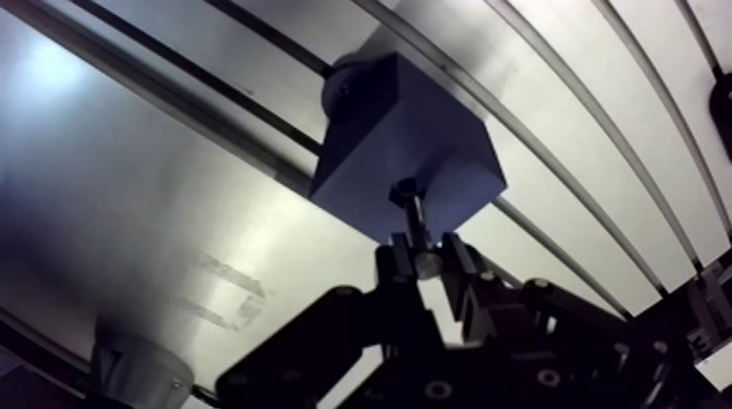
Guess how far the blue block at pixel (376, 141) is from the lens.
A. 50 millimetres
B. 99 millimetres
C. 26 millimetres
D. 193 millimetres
D
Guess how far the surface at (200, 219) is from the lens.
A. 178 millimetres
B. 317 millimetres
B
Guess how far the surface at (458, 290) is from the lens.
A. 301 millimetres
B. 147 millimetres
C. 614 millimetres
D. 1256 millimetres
B
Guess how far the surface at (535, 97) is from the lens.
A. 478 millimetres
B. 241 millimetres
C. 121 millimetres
B
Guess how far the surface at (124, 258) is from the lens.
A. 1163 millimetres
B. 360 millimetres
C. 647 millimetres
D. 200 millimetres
B
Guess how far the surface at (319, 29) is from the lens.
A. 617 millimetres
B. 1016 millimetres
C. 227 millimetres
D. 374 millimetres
C
